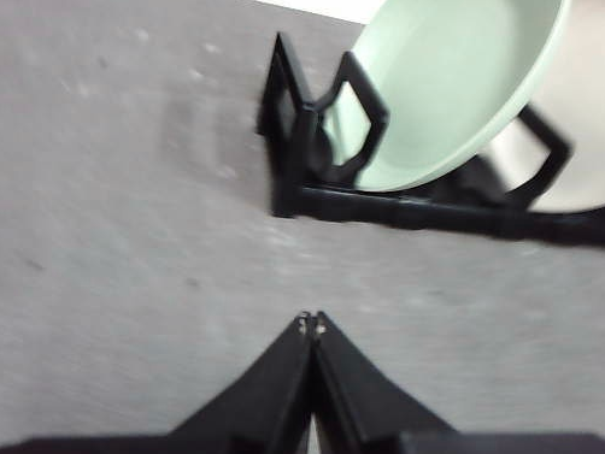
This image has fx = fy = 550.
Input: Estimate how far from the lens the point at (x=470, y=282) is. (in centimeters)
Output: 35 cm from the camera.
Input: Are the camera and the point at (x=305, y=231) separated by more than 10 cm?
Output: Yes.
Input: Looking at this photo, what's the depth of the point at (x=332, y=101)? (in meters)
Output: The camera is 0.42 m from the point at (x=332, y=101).
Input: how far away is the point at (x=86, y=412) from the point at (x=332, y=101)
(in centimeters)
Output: It's about 29 cm.
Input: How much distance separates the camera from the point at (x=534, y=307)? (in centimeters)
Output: Roughly 34 cm.
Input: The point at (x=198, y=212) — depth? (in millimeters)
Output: I'd estimate 330 mm.
